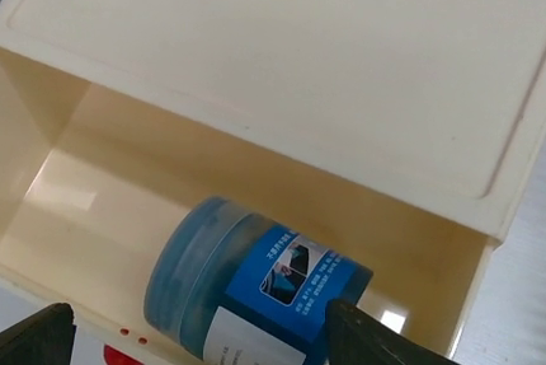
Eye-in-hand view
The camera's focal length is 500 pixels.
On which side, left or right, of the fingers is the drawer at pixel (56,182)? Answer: left
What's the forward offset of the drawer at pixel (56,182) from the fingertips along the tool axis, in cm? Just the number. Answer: 13.2
